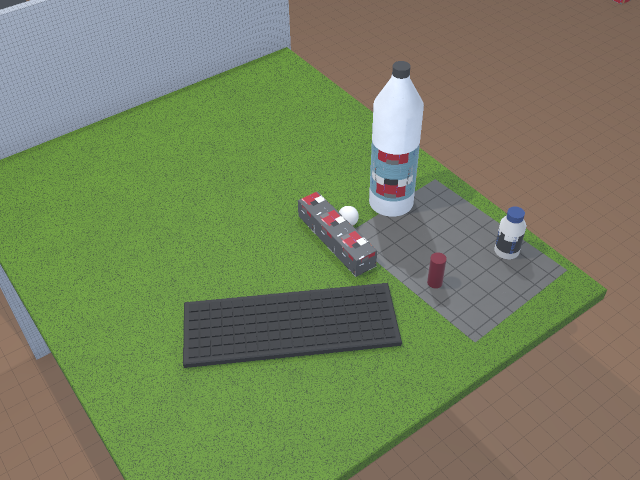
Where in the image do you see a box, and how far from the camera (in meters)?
(337, 234), 1.342 meters

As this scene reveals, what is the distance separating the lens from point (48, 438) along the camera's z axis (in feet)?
5.987

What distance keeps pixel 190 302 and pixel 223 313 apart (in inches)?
2.59

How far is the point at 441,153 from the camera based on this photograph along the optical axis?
2.572m

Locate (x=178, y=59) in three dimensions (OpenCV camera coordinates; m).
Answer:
(-0.326, -0.415, 1.696)

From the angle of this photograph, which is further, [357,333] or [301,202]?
[301,202]

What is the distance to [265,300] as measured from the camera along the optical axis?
1.275 metres

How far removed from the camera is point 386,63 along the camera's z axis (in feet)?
9.751

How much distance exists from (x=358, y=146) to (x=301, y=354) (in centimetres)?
55.7

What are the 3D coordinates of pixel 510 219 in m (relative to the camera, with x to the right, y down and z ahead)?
(0.335, -0.036, 1.296)

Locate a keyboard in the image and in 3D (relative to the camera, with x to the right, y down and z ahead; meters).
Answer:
(289, 325), at (-0.051, 0.143, 1.233)

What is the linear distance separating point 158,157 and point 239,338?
1.753ft

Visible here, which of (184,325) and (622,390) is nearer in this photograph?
(184,325)

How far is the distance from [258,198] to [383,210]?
0.252 meters

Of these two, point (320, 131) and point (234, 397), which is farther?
point (320, 131)

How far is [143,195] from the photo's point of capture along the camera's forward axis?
148.8cm

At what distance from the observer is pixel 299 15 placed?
10.655 ft

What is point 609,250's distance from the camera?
7.349 ft

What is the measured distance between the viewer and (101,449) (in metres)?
1.802
